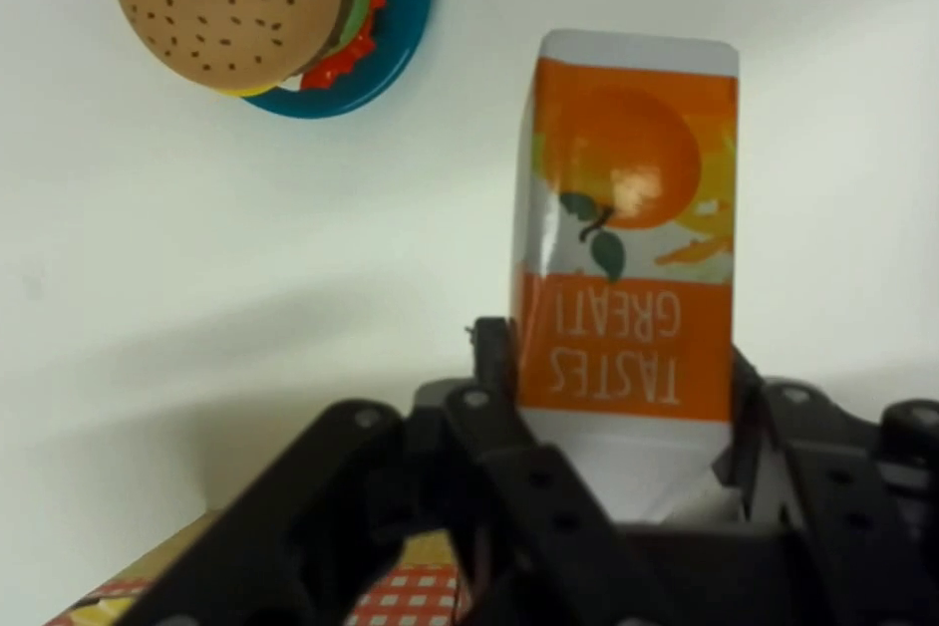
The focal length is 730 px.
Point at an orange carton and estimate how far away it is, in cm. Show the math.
Location: (625, 190)
Edges: (517, 272), (731, 277)
Size in pixels = √((731 − 517)² + (277 − 272)²) = 214 px
Physical size ≈ 4.0 cm
Distance = focal length × physical size / size in pixels = 730 × 4.0 / 214 = 13.6 cm
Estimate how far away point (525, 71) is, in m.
0.255
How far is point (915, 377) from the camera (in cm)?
26.5
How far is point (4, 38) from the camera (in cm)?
29.6
